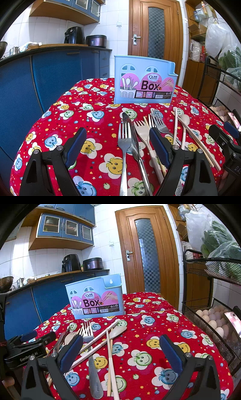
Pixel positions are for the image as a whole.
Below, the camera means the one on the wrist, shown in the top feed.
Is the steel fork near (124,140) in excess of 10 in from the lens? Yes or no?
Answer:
No
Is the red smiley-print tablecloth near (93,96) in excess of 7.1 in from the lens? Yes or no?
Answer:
Yes
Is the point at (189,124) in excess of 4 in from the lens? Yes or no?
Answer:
Yes
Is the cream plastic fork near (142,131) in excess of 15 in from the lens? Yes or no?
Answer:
No
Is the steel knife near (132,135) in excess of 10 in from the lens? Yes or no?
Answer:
No
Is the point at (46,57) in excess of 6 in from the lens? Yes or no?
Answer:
Yes
